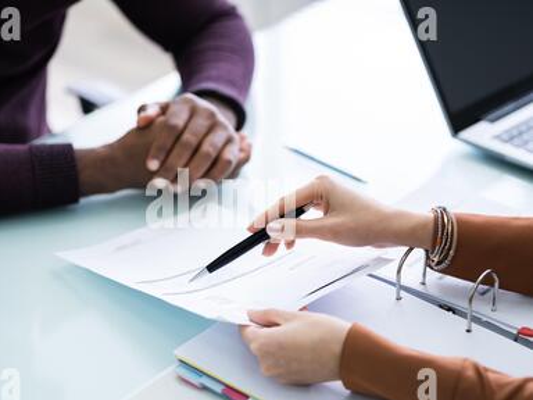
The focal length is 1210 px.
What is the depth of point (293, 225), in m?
1.08
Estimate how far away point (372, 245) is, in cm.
109.7
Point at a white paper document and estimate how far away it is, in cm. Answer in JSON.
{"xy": [228, 284], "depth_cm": 106.8}
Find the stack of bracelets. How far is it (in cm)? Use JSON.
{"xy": [443, 239], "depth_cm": 108.9}
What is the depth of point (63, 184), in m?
1.23
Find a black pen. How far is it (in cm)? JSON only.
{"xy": [243, 246], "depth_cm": 107.5}
